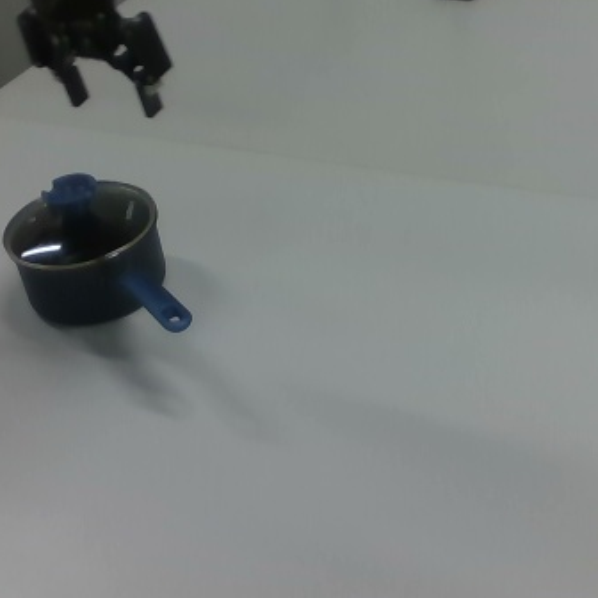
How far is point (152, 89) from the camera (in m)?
1.005
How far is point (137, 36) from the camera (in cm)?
95.7
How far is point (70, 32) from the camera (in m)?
0.993
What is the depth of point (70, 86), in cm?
105.4
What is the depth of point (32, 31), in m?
1.019
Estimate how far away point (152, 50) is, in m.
0.973
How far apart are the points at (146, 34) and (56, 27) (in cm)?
9.6
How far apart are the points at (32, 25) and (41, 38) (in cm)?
1.9
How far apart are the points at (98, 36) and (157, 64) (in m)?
0.058
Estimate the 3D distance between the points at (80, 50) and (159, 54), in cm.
7.8
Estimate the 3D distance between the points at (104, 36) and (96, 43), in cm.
0.9
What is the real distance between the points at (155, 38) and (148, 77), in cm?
3.6
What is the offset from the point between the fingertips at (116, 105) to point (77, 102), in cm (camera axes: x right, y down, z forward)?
-4.1, -0.5, 1.4
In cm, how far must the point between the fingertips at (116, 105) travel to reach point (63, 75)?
5.9
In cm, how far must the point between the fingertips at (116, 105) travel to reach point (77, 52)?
6.9
